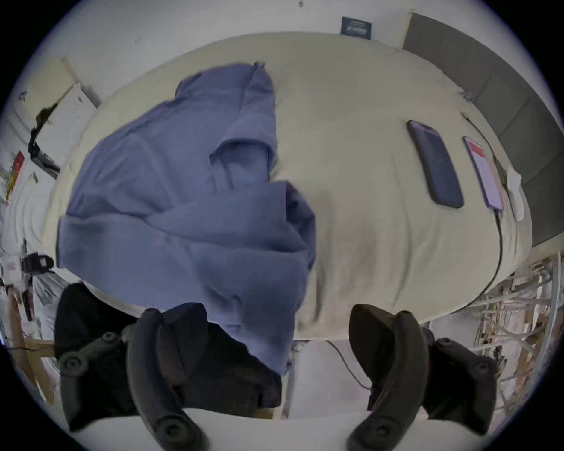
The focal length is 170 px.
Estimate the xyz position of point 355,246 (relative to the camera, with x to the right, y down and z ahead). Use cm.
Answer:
(7.0, 2.0, 15.1)

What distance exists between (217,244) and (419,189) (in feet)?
0.83

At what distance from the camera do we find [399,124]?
194mm

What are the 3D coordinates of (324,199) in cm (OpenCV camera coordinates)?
(4.2, -2.6, 16.6)

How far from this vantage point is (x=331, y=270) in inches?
5.82

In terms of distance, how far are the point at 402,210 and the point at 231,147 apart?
20.8 cm

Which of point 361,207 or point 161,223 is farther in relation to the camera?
point 161,223

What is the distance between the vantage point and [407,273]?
0.459 feet

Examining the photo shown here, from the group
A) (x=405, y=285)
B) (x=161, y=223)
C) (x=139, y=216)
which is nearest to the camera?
(x=405, y=285)

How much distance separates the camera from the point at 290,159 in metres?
0.18

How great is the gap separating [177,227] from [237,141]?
0.13 metres

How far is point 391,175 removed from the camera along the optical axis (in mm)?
169

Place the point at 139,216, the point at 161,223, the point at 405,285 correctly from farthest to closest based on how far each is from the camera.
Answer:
the point at 161,223, the point at 139,216, the point at 405,285

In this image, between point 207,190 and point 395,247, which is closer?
point 395,247

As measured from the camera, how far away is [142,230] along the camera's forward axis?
196mm

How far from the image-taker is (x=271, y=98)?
21.2 cm

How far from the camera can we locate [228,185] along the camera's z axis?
17.1 cm

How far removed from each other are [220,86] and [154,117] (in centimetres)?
14.2

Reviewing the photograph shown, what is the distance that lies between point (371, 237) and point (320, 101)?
0.681ft

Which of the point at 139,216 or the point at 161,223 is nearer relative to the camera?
the point at 139,216

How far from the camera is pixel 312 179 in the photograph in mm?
173

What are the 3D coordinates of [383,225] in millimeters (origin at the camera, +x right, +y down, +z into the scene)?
(103, 0, 154)

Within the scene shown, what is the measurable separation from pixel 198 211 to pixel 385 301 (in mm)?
231
